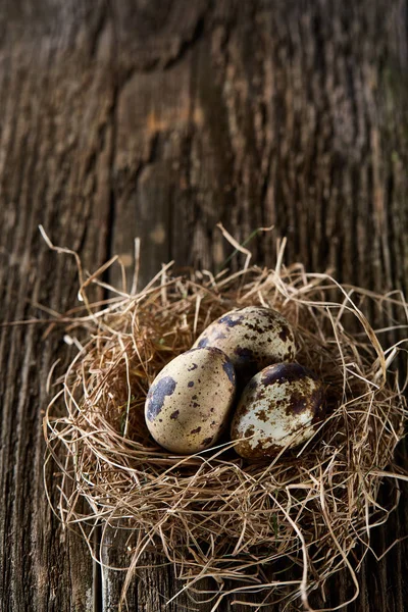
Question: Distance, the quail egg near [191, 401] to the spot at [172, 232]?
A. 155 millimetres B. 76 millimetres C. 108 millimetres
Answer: C

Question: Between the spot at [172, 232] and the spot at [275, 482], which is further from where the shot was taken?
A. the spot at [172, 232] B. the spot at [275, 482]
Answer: A

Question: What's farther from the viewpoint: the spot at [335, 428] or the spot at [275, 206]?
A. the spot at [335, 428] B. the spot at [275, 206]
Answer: B

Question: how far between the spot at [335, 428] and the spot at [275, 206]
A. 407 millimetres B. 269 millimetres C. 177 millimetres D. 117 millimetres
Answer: D

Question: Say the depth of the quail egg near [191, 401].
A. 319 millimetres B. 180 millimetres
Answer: A

